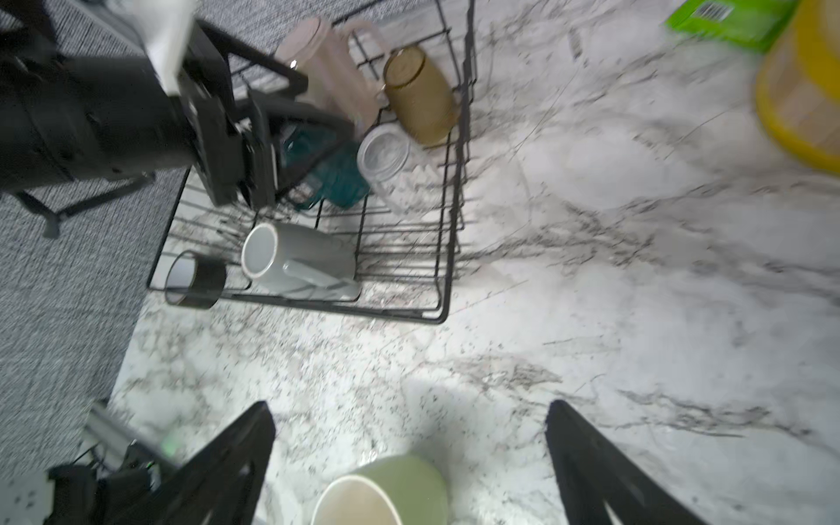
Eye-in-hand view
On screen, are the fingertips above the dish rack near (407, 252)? No.
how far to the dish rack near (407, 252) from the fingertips 27.4 cm.
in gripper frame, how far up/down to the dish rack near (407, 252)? Down: 7.2 cm.
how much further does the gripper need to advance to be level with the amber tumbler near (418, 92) 28.3 cm.
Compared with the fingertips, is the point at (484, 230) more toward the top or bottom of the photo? Top.
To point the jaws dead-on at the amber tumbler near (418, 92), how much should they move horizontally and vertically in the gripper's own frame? Right: 0.7 cm, then up: 9.3 cm.
